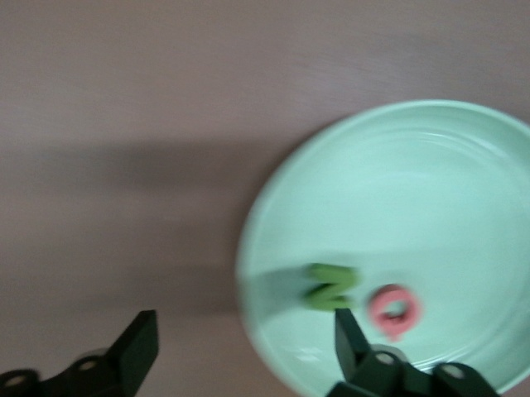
Question: Robot self-check: advance 6 centimetres in gripper direction; still short of the pale green plate at (431, 190)? True or false?
Answer: False

Question: To aim at the pale green plate at (431, 190), where should the TCP go, across and up or down (cm)? Use a full sentence.
Answer: In the plane perpendicular to the gripper's axis, the tool must move to align with the pale green plate at (431, 190) by 11.0 centimetres right and 6.2 centimetres up.

